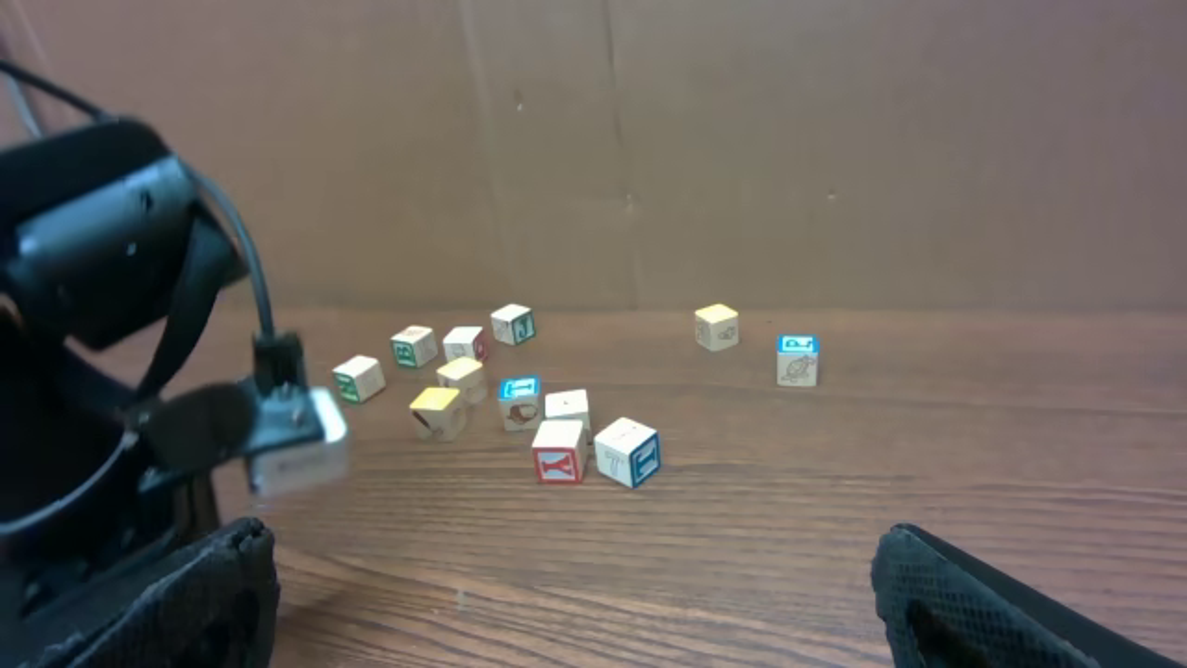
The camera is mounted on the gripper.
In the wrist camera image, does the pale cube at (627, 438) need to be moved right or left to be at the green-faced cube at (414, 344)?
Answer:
Left
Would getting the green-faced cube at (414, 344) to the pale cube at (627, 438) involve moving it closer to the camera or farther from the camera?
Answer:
Closer
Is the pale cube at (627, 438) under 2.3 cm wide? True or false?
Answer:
False
